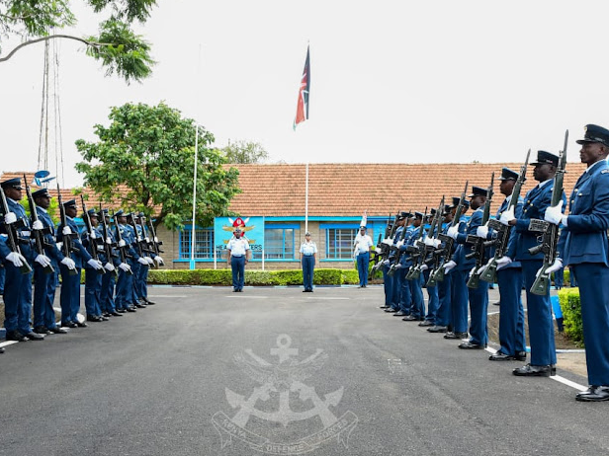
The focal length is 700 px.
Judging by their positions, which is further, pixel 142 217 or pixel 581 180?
pixel 142 217

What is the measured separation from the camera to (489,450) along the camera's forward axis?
4.22m

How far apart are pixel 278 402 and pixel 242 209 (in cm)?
2848

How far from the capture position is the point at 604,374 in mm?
5914

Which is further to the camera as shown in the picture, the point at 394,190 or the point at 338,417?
the point at 394,190

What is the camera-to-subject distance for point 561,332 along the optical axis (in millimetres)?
12381

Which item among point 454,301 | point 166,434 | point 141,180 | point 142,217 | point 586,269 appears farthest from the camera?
point 141,180

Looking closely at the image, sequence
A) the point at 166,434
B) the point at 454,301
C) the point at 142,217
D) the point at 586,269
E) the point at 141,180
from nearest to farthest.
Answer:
the point at 166,434
the point at 586,269
the point at 454,301
the point at 142,217
the point at 141,180

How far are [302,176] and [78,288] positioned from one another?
2458 cm

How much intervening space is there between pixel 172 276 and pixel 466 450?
24226 mm

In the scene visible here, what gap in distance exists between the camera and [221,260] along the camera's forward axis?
33.6m

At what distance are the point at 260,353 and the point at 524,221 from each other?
332 cm

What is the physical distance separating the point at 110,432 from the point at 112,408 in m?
0.73

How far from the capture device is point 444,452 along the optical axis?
4.17 metres

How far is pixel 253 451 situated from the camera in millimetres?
4231

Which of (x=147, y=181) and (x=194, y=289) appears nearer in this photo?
(x=194, y=289)

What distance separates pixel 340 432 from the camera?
4634 mm

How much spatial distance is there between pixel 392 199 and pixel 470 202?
23406mm

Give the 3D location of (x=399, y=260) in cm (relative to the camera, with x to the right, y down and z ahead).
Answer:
(202, 68, 1479)

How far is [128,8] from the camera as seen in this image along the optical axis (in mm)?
11318

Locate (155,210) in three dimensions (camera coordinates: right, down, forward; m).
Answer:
(-6.91, -0.80, 32.06)

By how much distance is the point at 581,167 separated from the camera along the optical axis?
35.8 metres

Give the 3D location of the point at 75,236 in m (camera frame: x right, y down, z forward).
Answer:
(-3.94, 0.14, 11.85)
